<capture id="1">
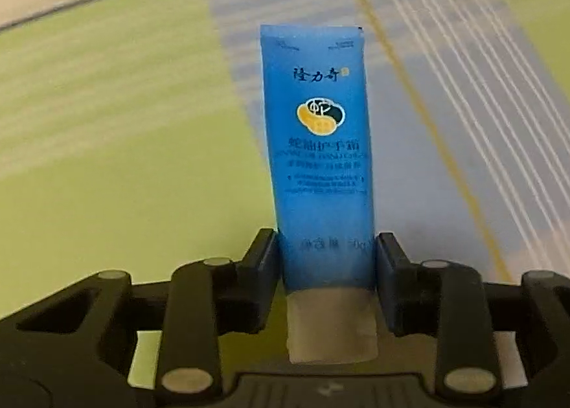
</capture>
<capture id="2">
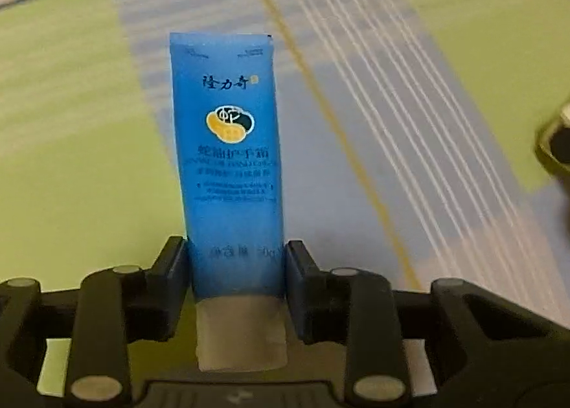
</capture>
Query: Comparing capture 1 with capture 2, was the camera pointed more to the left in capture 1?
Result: yes
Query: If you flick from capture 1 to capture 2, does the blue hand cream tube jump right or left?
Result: left
